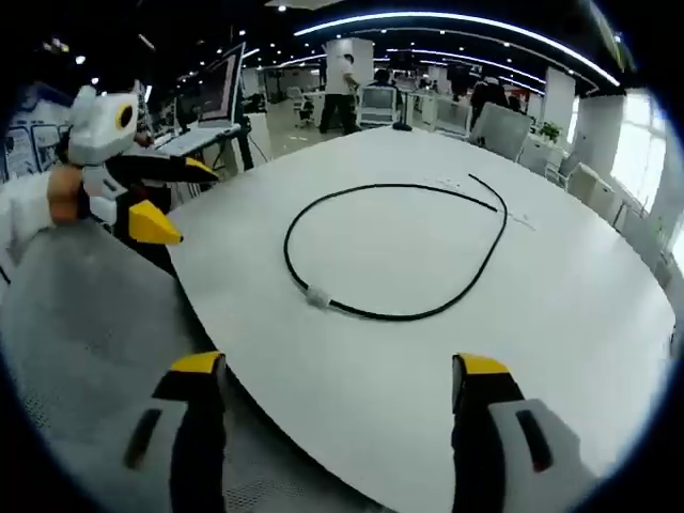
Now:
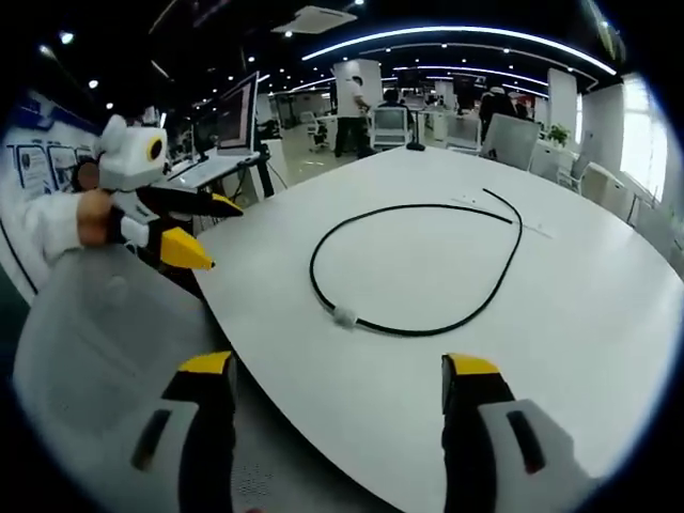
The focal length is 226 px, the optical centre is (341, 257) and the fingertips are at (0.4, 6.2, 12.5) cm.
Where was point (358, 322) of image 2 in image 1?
[332, 304]
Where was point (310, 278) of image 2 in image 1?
[284, 255]
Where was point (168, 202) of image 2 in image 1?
[139, 170]
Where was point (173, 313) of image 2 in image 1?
[147, 292]
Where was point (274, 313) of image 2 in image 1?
[246, 291]
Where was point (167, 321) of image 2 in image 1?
[140, 300]
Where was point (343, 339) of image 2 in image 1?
[316, 321]
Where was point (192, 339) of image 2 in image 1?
[165, 318]
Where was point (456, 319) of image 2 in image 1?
[436, 304]
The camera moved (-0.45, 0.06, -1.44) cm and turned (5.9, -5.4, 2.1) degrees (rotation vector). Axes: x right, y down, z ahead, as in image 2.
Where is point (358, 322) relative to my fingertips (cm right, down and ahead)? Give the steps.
In image 1: (332, 304)
Lens distortion: small
Corrected for the turn = (332, 304) rotated by (-5.9, 5.4, -2.1) degrees = (356, 329)
Parallax in y = 329 - 322 = 7 px, too small to triangulate
Depth by eye ≈ 27.6 cm
Right of the camera ≈ 2.2 cm
Down from the camera ≈ 8.2 cm
Offset = (right, down, depth) - fingertips = (2.2, 8.2, 27.6) - (0.4, 6.2, 12.5) = (1.8, 2.0, 15.1) cm
Between the fingers? no
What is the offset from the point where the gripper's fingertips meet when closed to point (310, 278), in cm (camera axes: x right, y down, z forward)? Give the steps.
In image 1: (284, 255)
Lens distortion: small
Corrected for the turn = (284, 255) rotated by (-5.9, 5.4, -2.1) degrees = (306, 280)
Parallax in x = 306 - 310 = -4 px, too small to triangulate
Depth by eye ≈ 35.7 cm
Right of the camera = (x - centre x) · depth / focal length = (310 - 341) · 35.7 / 226 = -4.9 cm
Down from the camera = (y - centre y) · depth / focal length = (278 - 257) · 35.7 / 226 = 3.3 cm
Offset = (right, down, depth) - fingertips = (-4.9, 3.3, 35.7) - (0.4, 6.2, 12.5) = (-5.3, -2.9, 23.2) cm
Between the fingers? no
